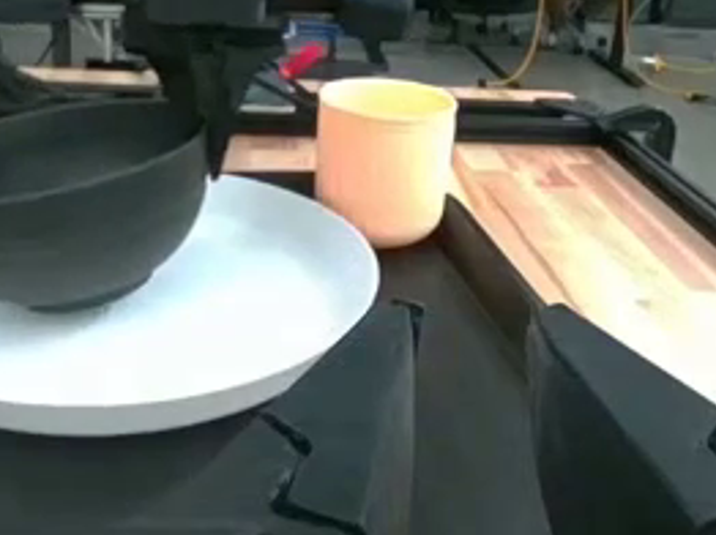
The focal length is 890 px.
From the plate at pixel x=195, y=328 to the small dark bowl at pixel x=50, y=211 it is 10cm.
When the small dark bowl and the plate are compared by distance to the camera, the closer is the small dark bowl.
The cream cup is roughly 9cm across.
